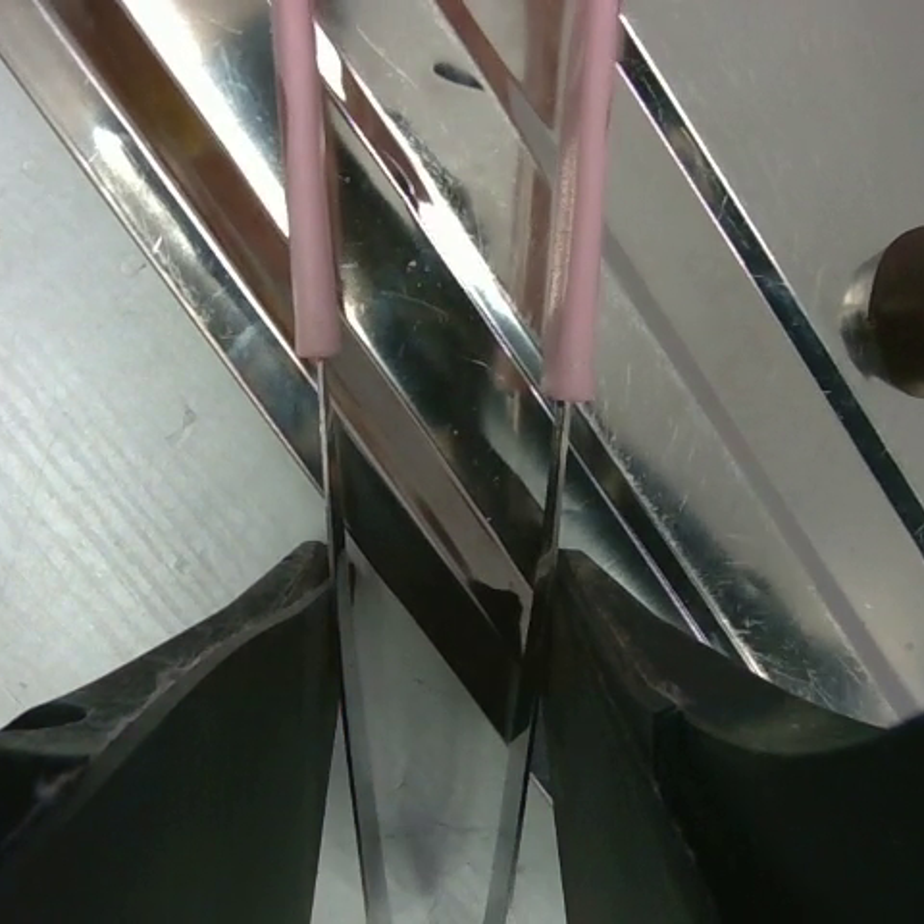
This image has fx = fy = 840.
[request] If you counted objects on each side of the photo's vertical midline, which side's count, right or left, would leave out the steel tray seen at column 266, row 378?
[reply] Right
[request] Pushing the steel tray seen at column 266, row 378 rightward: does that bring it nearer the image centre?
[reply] Yes
